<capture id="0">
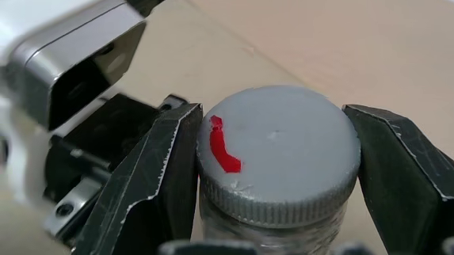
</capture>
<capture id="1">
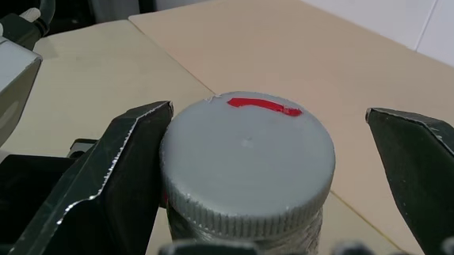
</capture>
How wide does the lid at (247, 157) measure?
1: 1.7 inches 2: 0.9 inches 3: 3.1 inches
1
